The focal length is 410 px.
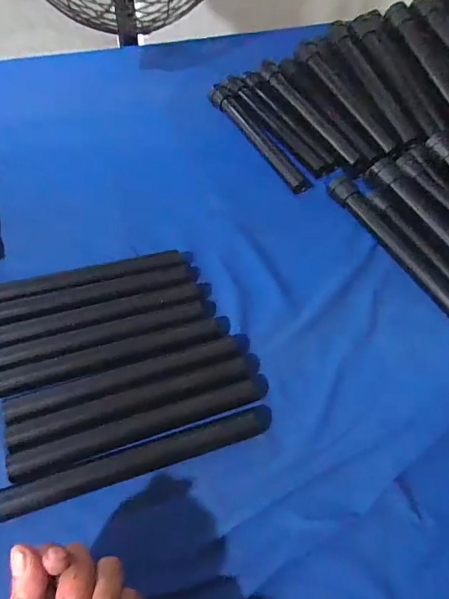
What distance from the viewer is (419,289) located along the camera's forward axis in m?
0.506

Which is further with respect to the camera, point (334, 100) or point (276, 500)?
point (334, 100)

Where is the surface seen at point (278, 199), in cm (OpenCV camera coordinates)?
(7.7, -14.1, 58.8)

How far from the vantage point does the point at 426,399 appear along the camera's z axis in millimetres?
429

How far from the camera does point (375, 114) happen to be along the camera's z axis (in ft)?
1.977

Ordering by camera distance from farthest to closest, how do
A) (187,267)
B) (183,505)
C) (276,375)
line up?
(187,267) → (276,375) → (183,505)

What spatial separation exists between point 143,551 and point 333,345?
0.875ft

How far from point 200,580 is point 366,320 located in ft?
1.012

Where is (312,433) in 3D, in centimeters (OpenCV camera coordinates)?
(8.3, 12.7, 39.3)

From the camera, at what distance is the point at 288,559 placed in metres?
0.334

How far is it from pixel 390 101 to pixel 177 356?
0.485m

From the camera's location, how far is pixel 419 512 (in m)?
0.363

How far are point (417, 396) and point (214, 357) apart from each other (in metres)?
0.214

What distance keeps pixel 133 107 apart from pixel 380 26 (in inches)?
16.70

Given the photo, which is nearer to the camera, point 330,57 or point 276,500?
point 276,500

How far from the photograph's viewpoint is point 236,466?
0.372 meters

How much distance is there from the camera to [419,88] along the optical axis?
24.86 inches

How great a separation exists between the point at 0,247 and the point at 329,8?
1184 mm

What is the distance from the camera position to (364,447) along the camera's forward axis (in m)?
0.390

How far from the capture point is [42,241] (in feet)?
1.716

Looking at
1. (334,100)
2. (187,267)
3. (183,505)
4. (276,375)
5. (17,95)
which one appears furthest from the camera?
(17,95)

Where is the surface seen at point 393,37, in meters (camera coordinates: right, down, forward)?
(0.264, -0.409, 0.648)
